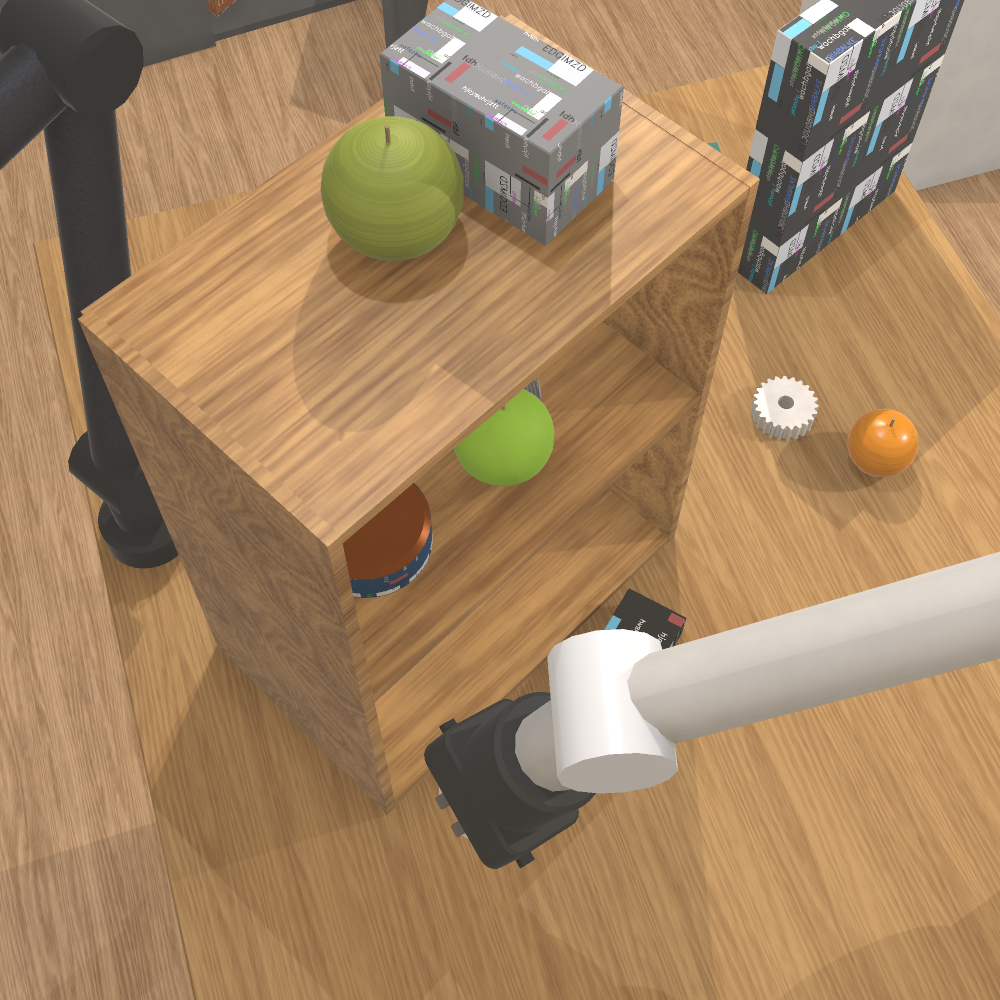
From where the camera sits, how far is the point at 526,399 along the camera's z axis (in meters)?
0.900

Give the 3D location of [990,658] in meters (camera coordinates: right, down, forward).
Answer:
(0.232, 0.075, 0.643)

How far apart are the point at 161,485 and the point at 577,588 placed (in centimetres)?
39.8

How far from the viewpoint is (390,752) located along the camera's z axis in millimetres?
1061

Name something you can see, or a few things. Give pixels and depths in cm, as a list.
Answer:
- box (837, 122): 114.6 cm

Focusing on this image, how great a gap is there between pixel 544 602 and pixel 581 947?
27.7cm

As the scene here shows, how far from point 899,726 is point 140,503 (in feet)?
2.060

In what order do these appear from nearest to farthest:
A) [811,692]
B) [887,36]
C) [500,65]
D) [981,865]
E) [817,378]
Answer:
[811,692], [500,65], [981,865], [887,36], [817,378]

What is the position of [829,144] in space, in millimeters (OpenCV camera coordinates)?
(283, -305, 1165)

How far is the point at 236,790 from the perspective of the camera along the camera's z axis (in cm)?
105.4

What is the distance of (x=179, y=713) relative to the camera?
108.5 cm

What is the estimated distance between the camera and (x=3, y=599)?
1.989 m

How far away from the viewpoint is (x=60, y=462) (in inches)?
83.01

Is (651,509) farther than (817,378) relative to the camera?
No

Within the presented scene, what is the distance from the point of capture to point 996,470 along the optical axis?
1.203 metres

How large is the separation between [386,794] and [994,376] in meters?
0.681

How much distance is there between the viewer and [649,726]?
696mm

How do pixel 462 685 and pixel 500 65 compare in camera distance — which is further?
pixel 462 685
